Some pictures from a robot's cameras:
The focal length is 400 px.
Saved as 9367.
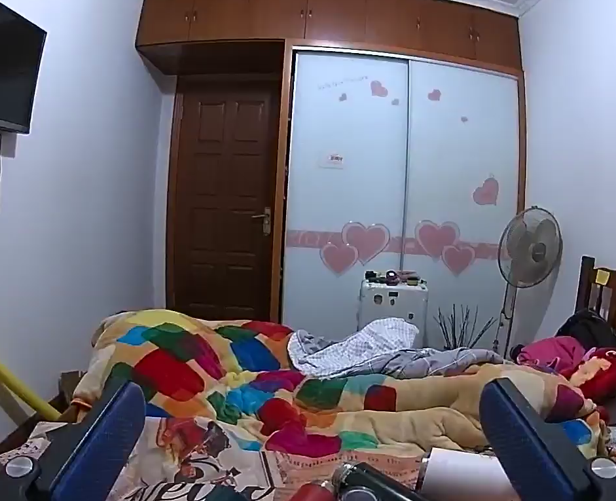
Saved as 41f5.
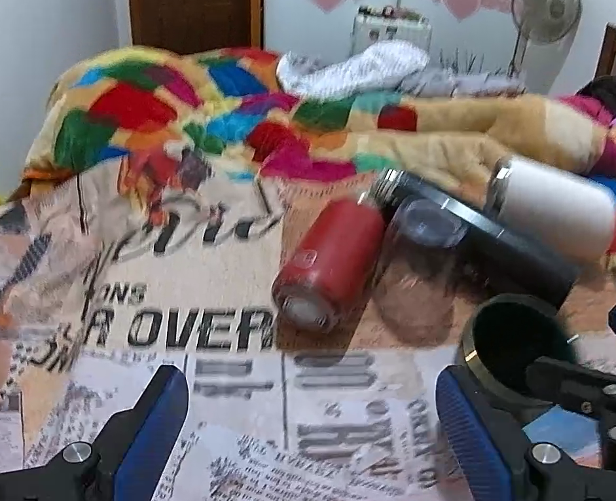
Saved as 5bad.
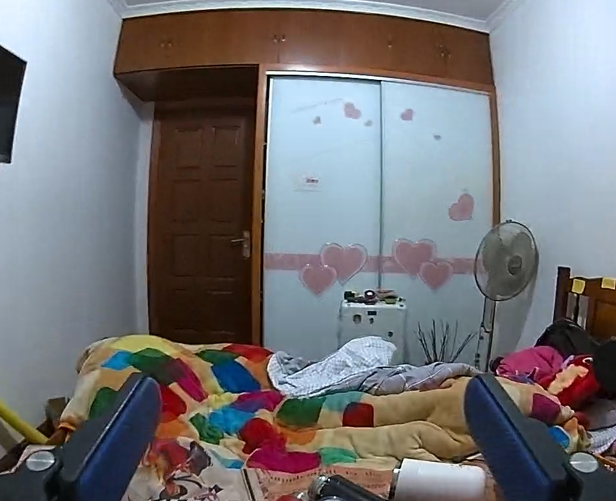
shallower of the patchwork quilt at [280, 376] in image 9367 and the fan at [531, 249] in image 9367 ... patchwork quilt
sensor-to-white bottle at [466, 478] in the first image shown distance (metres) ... 0.46
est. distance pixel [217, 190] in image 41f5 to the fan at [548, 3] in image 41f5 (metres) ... 1.76
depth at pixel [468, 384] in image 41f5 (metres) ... 0.10
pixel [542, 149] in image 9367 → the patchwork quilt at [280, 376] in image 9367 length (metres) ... 2.03
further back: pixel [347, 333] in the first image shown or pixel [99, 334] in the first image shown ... pixel [347, 333] in the first image shown
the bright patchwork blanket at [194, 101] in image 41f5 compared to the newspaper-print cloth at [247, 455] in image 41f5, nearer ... newspaper-print cloth
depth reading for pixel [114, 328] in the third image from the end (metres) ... 1.10
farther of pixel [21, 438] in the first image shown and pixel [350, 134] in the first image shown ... pixel [350, 134] in the first image shown
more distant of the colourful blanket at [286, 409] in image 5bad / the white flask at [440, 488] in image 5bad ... colourful blanket
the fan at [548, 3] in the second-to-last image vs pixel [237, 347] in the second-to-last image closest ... pixel [237, 347] in the second-to-last image
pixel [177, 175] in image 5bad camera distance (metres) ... 2.97
